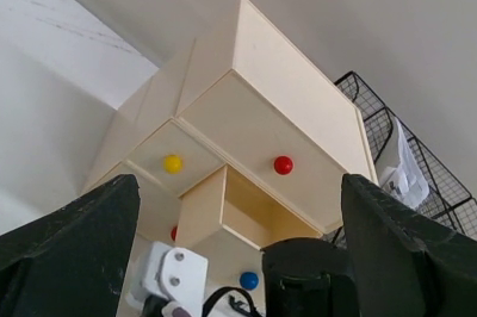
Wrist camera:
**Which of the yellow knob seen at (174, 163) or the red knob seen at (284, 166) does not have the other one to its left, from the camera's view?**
The yellow knob.

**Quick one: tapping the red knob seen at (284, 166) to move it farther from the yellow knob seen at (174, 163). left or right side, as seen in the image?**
Left.

